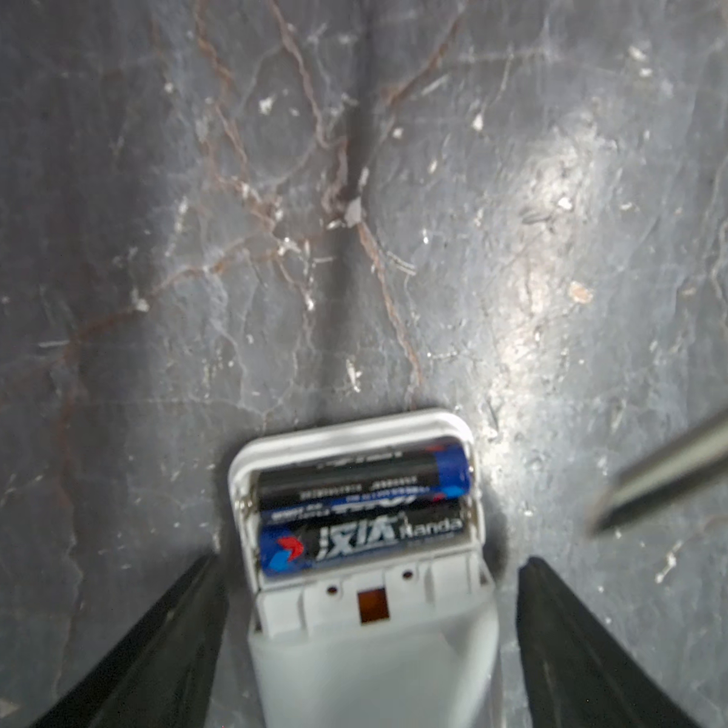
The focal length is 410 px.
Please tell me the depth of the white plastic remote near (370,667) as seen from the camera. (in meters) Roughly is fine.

0.08

